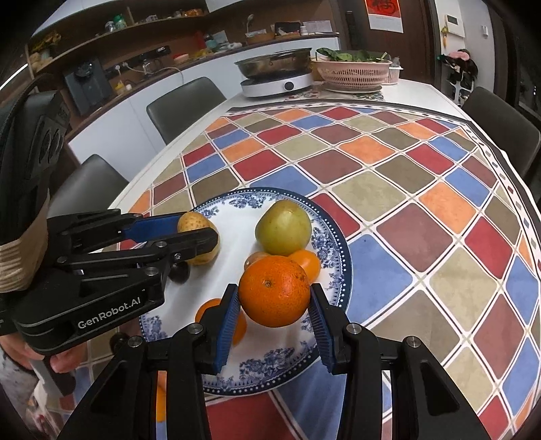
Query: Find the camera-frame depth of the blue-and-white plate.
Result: 13.2 cm
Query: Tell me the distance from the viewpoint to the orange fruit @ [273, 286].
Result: 10.1 cm
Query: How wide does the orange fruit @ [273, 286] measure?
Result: 3.8 cm
